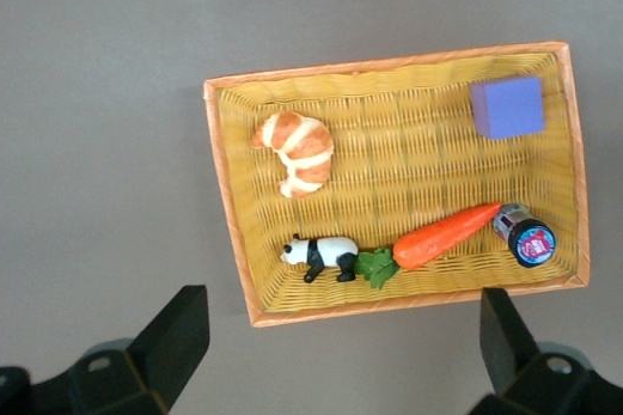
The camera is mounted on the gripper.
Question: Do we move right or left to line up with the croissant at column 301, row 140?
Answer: left

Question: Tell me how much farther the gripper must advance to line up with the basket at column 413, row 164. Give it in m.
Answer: approx. 0.407 m

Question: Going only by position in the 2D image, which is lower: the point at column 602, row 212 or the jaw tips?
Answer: the jaw tips

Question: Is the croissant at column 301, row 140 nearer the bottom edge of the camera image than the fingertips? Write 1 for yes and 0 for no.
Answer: 0

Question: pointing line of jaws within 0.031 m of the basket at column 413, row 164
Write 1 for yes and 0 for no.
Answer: 0

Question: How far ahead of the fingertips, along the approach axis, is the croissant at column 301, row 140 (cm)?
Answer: approx. 35.2 cm

